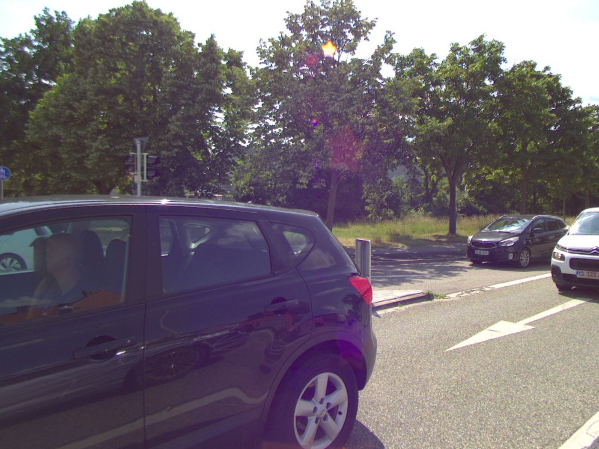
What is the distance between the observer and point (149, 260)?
3.43 meters

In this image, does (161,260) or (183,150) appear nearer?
(161,260)

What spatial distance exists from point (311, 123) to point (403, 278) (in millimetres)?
12060

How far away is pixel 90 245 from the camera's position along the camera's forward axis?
2.16 meters

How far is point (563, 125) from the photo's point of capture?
29.9 m

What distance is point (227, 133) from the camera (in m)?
23.4

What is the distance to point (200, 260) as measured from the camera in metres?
3.36

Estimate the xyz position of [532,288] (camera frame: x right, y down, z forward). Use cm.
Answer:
(483, 128, 863)

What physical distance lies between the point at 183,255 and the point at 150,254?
0.26m

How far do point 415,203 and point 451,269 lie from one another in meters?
44.8

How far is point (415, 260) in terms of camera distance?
14.2 meters

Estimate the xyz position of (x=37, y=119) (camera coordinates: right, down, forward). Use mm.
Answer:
(-12561, -4884, 20804)

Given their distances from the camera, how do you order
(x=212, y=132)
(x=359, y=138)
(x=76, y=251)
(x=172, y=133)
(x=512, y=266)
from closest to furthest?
(x=76, y=251) < (x=512, y=266) < (x=172, y=133) < (x=359, y=138) < (x=212, y=132)

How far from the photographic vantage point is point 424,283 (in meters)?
9.32

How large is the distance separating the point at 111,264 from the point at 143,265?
0.75 ft

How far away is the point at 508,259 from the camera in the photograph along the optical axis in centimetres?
1258

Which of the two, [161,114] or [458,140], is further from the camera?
[458,140]

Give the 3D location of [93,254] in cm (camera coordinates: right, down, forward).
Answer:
(-105, 15, 222)

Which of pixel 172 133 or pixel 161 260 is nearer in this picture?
pixel 161 260

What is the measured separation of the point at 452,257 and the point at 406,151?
5.88 m

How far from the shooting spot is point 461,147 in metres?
22.4

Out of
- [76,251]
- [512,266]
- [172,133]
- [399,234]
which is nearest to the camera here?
[76,251]

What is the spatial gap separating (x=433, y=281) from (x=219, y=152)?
1533cm
